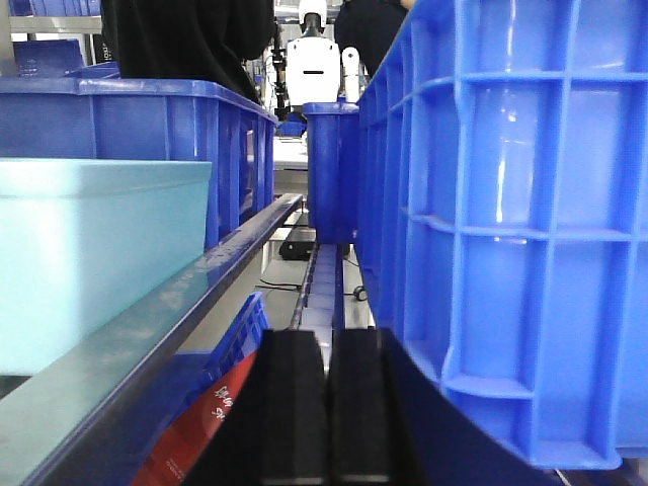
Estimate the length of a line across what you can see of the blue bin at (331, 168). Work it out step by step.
Actual size ≈ 18.1 cm
Edges: (331, 103), (331, 243)
Apparent size = 243 - 103 = 140 px
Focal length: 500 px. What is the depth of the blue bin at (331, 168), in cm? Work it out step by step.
Depth = focal length · actual size / apparent size = 500 · 18.1 / 140 = 64.6 cm
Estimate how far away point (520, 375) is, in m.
0.18
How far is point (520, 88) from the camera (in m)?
0.17
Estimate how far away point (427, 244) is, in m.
0.21
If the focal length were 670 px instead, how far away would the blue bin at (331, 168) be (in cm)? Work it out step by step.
Depth = focal length · actual size / apparent size = 670 · 18.1 / 140 = 86.6 cm
